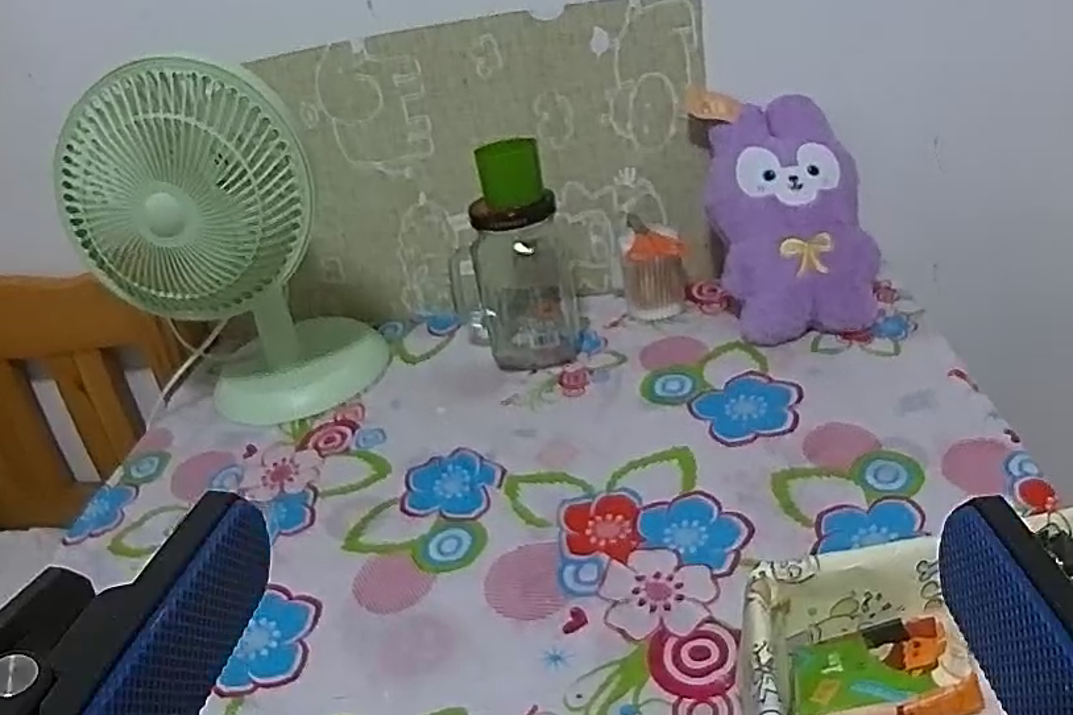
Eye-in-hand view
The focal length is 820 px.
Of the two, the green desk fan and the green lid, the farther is the green lid.
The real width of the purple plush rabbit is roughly 4.7 inches.
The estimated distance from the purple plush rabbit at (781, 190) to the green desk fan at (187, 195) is 18.3 inches.
